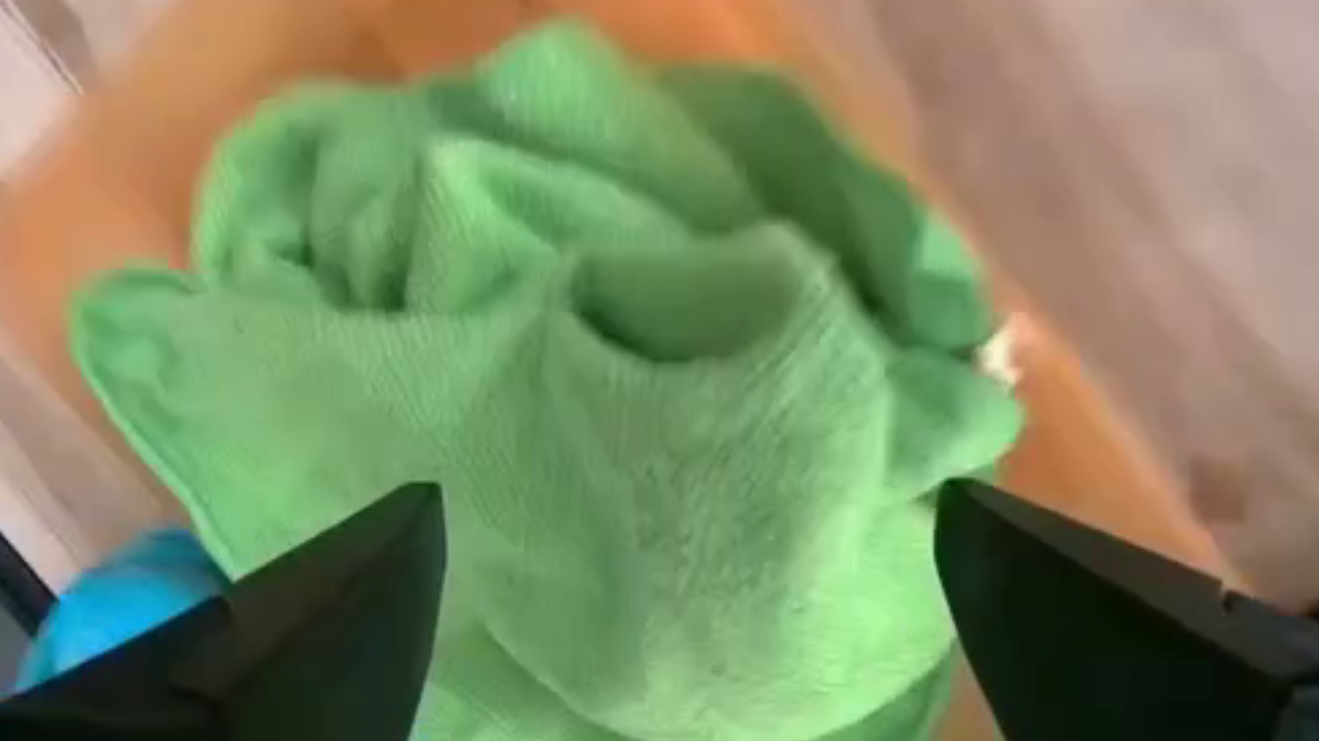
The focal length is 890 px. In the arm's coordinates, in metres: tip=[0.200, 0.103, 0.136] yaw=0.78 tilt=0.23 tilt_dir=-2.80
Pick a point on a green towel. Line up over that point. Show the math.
Green towel: at (631, 424)
Going straight down, the gripper lands at: (732, 407)
Offset right in the picture ~ -0.018 m
Offset up in the picture ~ -0.004 m
Picture right, in the arm's axes = (cos(yaw), sin(yaw)) = (cos(0.78), sin(0.78)) = (0.711, 0.703)
Picture up, in the arm's axes = (-sin(yaw), cos(yaw)) = (-0.703, 0.711)
Move = offset right * picture right + offset up * picture up = -0.018 * (0.711, 0.703) + (-0.004) * (-0.703, 0.711) = (-0.010, -0.015) m
Target = tip + move = (0.200, 0.103) + (-0.010, -0.015) = (0.190, 0.088) m
Length of the move = sqrt((-0.010)**2 + (-0.015)**2) = 0.018 m
Already lined up (within 0.02 m)? 0.018 < 0.02, so yes
